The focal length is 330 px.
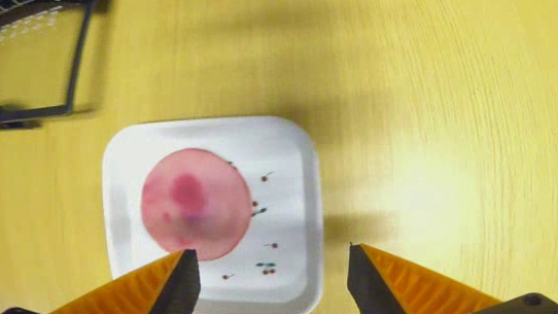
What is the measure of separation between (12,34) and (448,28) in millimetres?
465

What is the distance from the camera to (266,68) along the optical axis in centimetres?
22.8

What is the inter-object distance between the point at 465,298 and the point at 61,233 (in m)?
0.323

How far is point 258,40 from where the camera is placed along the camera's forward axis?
22.8 cm

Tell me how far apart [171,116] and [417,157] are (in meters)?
0.179

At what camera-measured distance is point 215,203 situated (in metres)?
0.225

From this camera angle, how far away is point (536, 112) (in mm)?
189

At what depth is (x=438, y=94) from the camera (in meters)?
0.205

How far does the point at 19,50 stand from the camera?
276 millimetres

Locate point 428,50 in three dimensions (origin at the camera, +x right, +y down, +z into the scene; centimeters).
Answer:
(10.7, -8.2, 20.6)

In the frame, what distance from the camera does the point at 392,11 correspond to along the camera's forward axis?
0.210 meters

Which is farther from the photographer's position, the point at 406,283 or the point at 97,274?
the point at 97,274

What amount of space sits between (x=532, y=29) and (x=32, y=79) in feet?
1.561

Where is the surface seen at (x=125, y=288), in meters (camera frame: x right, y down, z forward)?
(-0.059, 0.062, 0.110)

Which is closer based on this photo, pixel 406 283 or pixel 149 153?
pixel 406 283

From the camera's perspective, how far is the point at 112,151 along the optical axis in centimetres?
24.3
